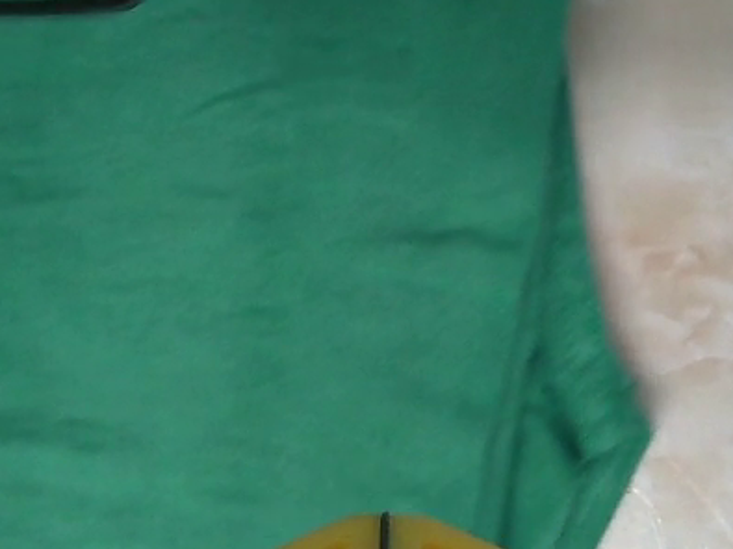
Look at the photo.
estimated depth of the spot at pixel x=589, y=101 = 0.22 m
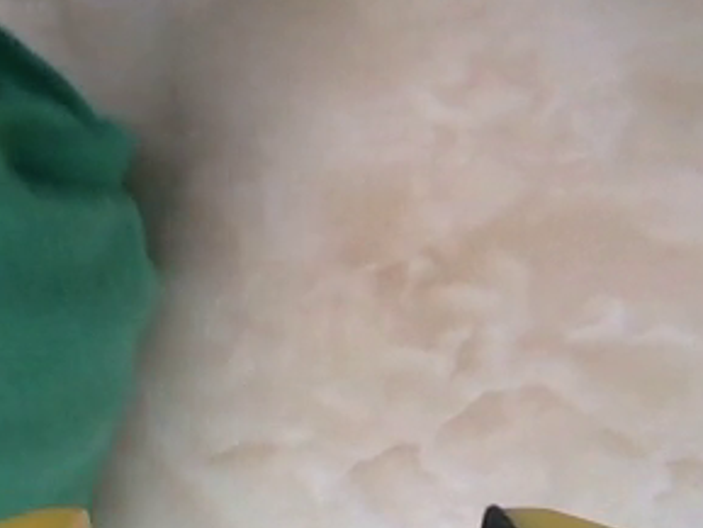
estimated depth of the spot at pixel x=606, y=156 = 0.19 m
